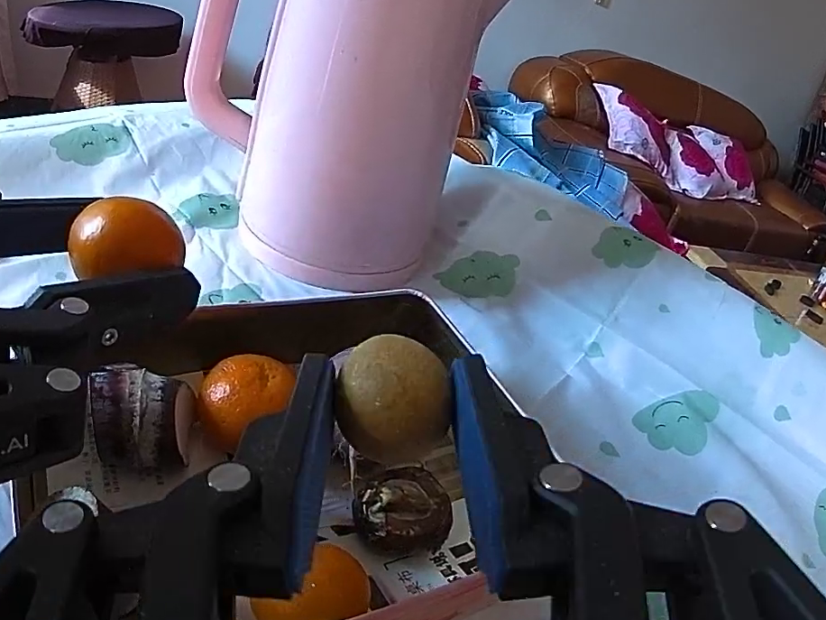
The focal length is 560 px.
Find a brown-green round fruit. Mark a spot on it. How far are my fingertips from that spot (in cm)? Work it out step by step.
Where the fingertips would meet: pixel (392, 381), depth ≈ 12.9 cm
Brown-green round fruit: pixel (393, 394), depth ≈ 10.9 cm
Ahead = object depth − fingertip depth = 10.9 − 12.9 = -2.0 cm
Right of the fingertips ≈ 0.0 cm
Down from the fingertips ≈ -0.3 cm
Distance = √(ahead² + right² + down²) = √((-2.0)² + 0.0² + (-0.3)²) = 2.0 cm
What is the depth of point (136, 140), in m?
0.41
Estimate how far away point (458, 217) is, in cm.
43.2
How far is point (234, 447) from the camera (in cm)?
20.5
